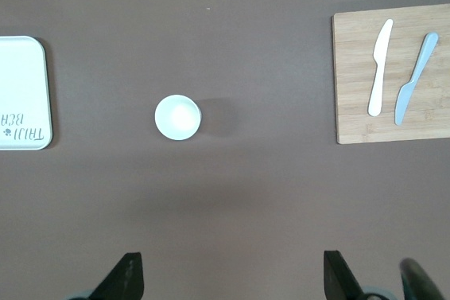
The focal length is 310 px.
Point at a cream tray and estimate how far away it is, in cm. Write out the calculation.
Pixel: (21, 92)
Edges: (24, 36), (24, 150)
Size in the image = 150 - 36 = 114 px
Physical size: about 22.3 cm
Depth = focal length * physical size / size in the image = 310 * 22.3 / 114 = 60.6 cm
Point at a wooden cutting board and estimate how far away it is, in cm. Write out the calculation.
Pixel: (439, 103)
Edges: (417, 6), (425, 138)
Size in the image = sqrt((425 - 417)^2 + (138 - 6)^2) = 132 px
Physical size: about 23.8 cm
Depth = focal length * physical size / size in the image = 310 * 23.8 / 132 = 55.9 cm
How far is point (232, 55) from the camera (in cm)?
58.2
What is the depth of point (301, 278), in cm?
62.5
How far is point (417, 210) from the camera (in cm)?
59.8
